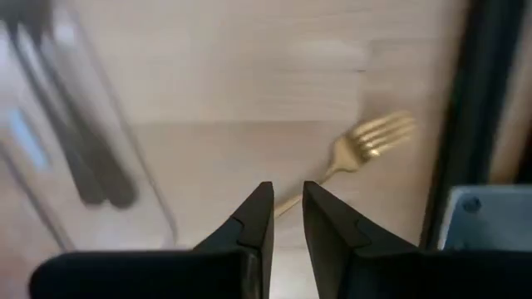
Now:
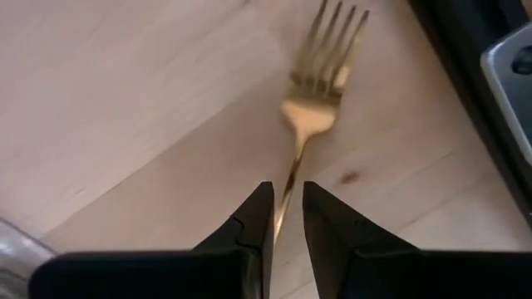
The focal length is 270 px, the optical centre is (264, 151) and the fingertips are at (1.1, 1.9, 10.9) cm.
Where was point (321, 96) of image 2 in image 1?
[358, 153]
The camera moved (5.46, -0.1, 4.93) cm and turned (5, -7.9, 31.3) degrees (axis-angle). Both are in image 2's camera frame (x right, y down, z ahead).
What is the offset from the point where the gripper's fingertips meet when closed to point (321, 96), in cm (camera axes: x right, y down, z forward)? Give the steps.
Match in image 1: (358, 153)
Lens distortion: small
With the camera's turn undone = (358, 153) rotated by (-5, 7.9, -31.3) degrees = (393, 114)
Parallax in x = 393 - 321 = 72 px
Pixels from centre = 393 - 264 = 129 px
Depth = (focal length · move right - pixels from centre · move ahead) / parallax = (270 · 5.46 - 129 · 4.93) / 72 = (1474.2 - 635.97) / 72 = 838.23 / 72 = 11.6 cm
Right of the camera = (x - centre x) · depth / focal length = (321 - 264) · 11.6 / 270 = 2.4 cm
Down from the camera = (y - centre y) · depth / focal length = (96 - 151) · 11.6 / 270 = -2.4 cm
Offset = (right, down, depth) - fingertips = (2.4, -2.4, 11.6) - (1.1, 1.9, 10.9) = (1.3, -4.3, 0.7) cm
Between the fingers? no
